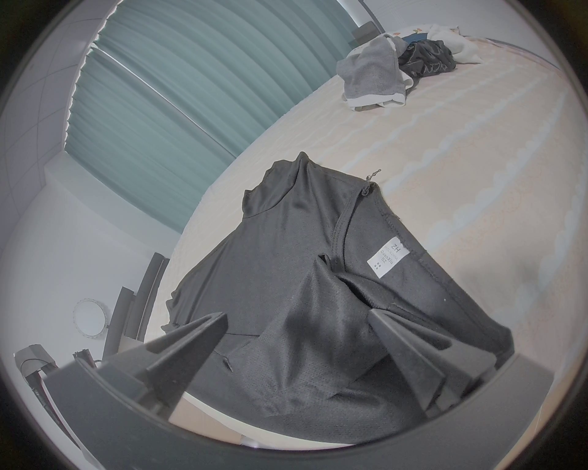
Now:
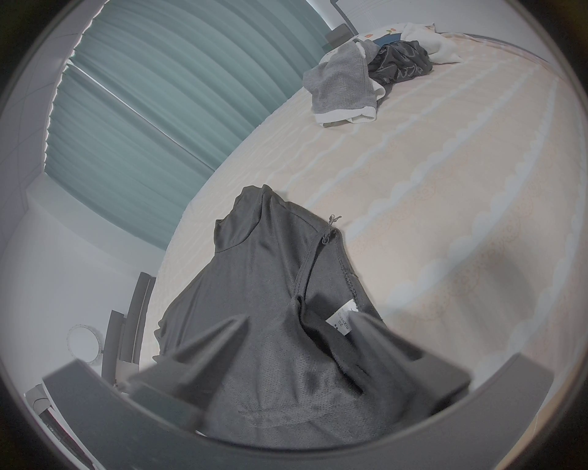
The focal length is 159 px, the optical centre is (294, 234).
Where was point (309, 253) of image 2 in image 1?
[349, 204]
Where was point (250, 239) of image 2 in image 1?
[283, 202]
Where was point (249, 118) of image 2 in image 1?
[274, 108]
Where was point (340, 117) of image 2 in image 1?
[372, 102]
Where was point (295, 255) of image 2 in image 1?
[334, 207]
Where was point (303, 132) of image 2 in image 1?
[334, 116]
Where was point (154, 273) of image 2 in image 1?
[168, 253]
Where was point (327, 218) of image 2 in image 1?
[364, 178]
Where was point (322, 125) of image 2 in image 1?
[354, 109]
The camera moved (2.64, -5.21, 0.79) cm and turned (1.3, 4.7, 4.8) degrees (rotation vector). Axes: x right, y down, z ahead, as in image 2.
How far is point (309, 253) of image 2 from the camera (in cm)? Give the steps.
Match in image 1: (349, 204)
Lens distortion: small
Without the rotation = (349, 204) rotated by (-1.3, -4.7, -4.8) degrees = (332, 205)
Disparity in y = 205 - 253 = -48 px
Pixels from centre = 205 - 234 = -29 px
Depth = (focal length * move down - pixels from centre * move ahead) / disparity = (159 * (-5.21) - (-29) * 0.79) / (-48) = (-828.39 - (-22.91)) / (-48) = -805.48 / (-48) = 16.8 cm
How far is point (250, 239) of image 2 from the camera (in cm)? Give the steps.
Match in image 1: (283, 202)
Lens distortion: small
Without the rotation = (283, 202) rotated by (-1.3, -4.7, -4.8) degrees = (267, 207)
Disparity in y = 207 - 239 = -32 px
Pixels from centre = 207 - 234 = -27 px
Depth = (focal length * move down - pixels from centre * move ahead) / disparity = (159 * (-5.21) - (-27) * 0.79) / (-32) = (-828.39 - (-21.33)) / (-32) = -807.06 / (-32) = 25.2 cm
